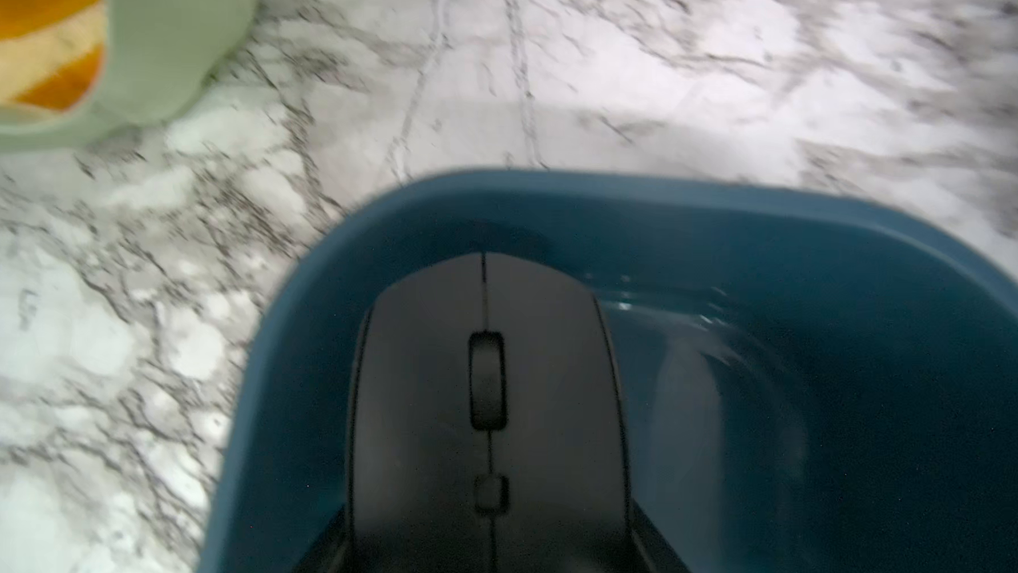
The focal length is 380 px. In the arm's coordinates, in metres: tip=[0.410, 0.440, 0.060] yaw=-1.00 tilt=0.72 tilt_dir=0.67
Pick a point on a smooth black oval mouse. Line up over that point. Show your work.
Smooth black oval mouse: at (489, 465)
Going straight down, the gripper lands at: (511, 492)
Gap right in the picture ≈ 0.000 m
Gap up in the picture ≈ 0.017 m
Picture right, in the arm's axes = (cos(yaw), sin(yaw)) = (cos(-1.00), sin(-1.00)) = (0.540, -0.841)
Picture up, in the arm's axes = (-sin(yaw), cos(yaw)) = (0.841, 0.540)
Move = gap right × picture right + gap up × picture up = 0.000 × (0.540, -0.841) + 0.017 × (0.841, 0.540) = (0.014, 0.009) m
Goal = tip + move = (0.410, 0.440) + (0.014, 0.009) = (0.424, 0.449) m
Distance to move = √(0.014² + 0.009²) = 0.017 m
Lined up already (within 0.02 m)? 0.017 < 0.02, so yes
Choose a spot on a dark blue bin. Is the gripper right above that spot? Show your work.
Dark blue bin: at (786, 389)
Going straight down, the gripper lands at: (511, 492)
Gap right in the picture ≈ 0.093 m
Gap up in the picture ≈ 0.033 m
Picture right, in the arm's axes = (cos(yaw), sin(yaw)) = (cos(-1.00), sin(-1.00)) = (0.540, -0.841)
Picture up, in the arm's axes = (-sin(yaw), cos(yaw)) = (0.841, 0.540)
Move = gap right × picture right + gap up × picture up = 0.093 × (0.540, -0.841) + 0.033 × (0.841, 0.540) = (0.078, -0.060) m
Goal = tip + move = (0.410, 0.440) + (0.078, -0.060) = (0.488, 0.380) m
Distance to move = √(0.078² + (-0.060)²) = 0.098 m
Lined up (within 0.02 m)? 0.098 ≥ 0.02, so no
